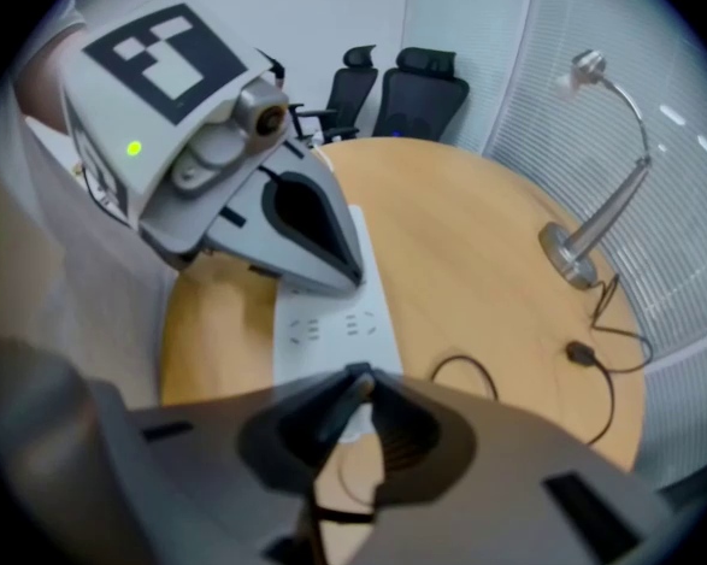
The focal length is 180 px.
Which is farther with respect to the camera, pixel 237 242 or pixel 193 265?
pixel 193 265

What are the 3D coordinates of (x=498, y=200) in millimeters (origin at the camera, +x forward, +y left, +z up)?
(306, -308, 178)

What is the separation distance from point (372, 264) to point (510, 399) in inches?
7.34

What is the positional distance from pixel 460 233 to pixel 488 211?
120 millimetres

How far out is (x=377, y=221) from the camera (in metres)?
0.24

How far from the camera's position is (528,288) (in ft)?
0.61

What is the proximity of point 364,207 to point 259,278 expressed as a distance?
17.1 centimetres

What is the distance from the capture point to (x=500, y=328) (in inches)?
6.20

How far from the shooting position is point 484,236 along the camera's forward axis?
0.768 ft

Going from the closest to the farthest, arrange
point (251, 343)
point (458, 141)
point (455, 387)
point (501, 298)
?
1. point (455, 387)
2. point (251, 343)
3. point (501, 298)
4. point (458, 141)

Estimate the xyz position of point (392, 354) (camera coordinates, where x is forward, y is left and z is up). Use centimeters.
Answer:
(12.1, -2.7, -5.1)

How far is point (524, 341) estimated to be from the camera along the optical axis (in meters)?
0.15

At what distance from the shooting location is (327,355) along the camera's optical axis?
4.77 inches

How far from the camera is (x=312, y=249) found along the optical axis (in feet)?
0.36

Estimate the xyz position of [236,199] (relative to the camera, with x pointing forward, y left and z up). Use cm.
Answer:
(7.9, 6.0, 4.2)

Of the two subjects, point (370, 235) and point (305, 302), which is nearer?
point (305, 302)

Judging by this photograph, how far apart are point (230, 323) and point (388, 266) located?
6.86 inches

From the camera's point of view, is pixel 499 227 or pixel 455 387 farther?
pixel 499 227

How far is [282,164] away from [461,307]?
0.20 m

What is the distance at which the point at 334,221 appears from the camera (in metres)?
0.12

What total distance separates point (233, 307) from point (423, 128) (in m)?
1.17

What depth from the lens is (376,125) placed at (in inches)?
35.99

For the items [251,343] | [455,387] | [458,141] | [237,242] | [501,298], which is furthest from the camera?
[458,141]
